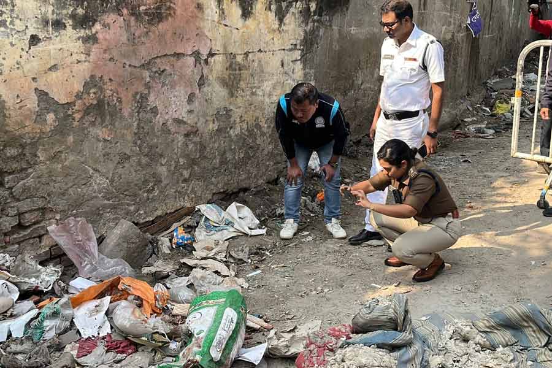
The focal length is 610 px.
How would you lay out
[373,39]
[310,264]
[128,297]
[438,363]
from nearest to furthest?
[438,363]
[128,297]
[310,264]
[373,39]

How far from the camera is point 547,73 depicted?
19.5ft

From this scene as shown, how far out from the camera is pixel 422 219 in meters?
4.32

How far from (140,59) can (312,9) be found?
2.21m

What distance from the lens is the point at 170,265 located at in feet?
15.3

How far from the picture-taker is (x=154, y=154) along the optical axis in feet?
16.0

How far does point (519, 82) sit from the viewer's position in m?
5.25

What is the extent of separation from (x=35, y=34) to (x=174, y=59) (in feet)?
3.85

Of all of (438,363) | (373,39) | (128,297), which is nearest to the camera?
(438,363)

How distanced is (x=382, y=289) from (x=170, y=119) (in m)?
2.15

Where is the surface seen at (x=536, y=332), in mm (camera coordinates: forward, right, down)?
(3453, 1488, 844)

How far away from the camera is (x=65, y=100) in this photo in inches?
165

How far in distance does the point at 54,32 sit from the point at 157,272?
5.99 feet

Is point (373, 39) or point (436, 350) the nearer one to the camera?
point (436, 350)

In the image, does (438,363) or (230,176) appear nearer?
(438,363)

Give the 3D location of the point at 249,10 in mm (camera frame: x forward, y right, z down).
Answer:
(5395, -238, -1548)

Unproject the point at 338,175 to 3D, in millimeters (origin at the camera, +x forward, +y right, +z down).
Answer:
(5164, 531, -76)

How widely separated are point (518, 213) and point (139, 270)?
11.2 feet

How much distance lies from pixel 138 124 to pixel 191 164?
2.24ft

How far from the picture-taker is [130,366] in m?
3.39

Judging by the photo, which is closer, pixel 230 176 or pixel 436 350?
pixel 436 350

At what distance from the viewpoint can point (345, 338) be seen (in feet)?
11.7

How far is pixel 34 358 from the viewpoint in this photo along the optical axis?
334cm
